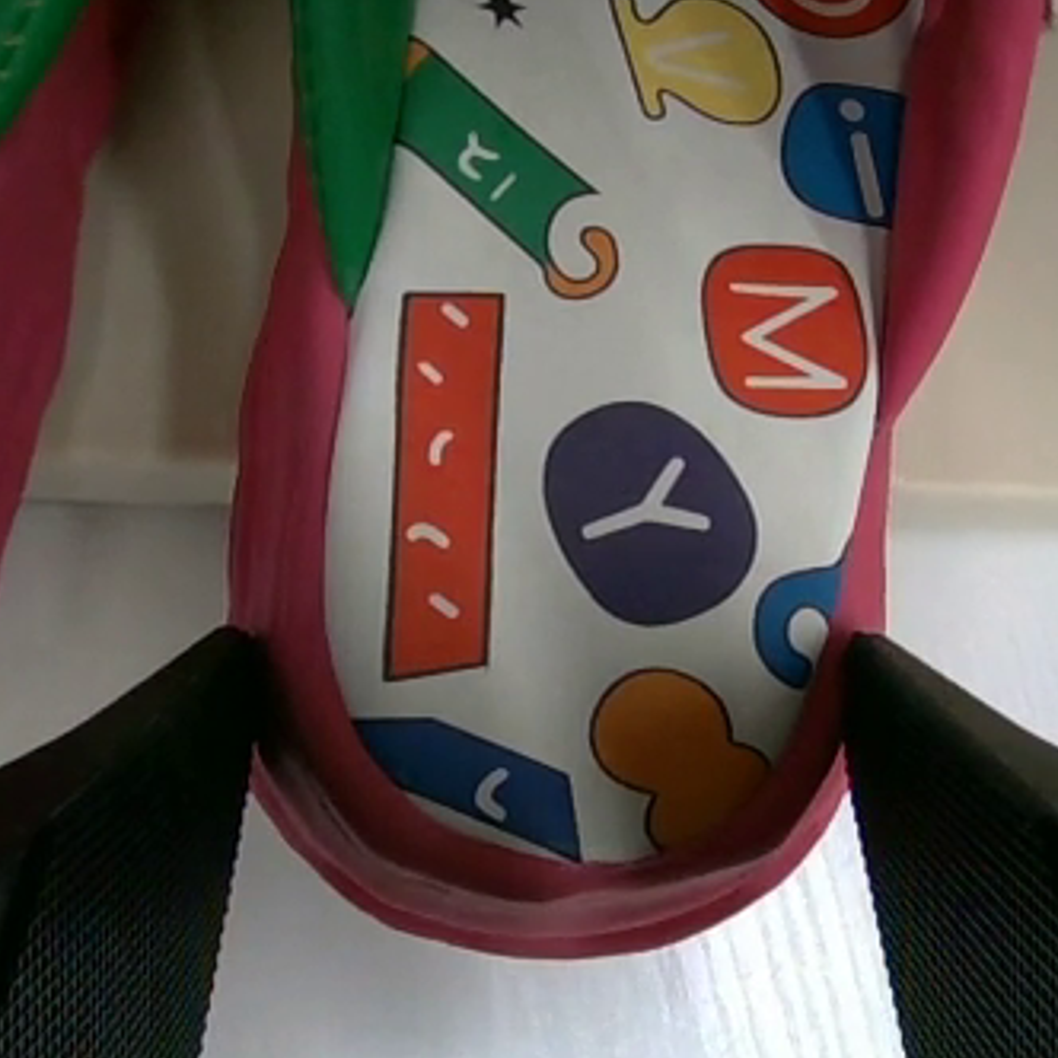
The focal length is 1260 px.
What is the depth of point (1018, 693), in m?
0.23
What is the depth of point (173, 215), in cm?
17.5
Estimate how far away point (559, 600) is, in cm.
13.8
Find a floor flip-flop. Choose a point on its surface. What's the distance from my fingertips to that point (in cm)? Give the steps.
Where the fingertips would meet: pixel (548, 676), depth ≈ 14.9 cm
Floor flip-flop: pixel (670, 36), depth ≈ 15.5 cm
Ahead = object depth − fingertip depth = 15.5 − 14.9 = 0.6 cm
Right of the fingertips ≈ 1.5 cm
Down from the fingertips ≈ -7.9 cm
Total distance = √(ahead² + right² + down²) = √(0.6² + 1.5² + (-7.9)²) = 8.1 cm
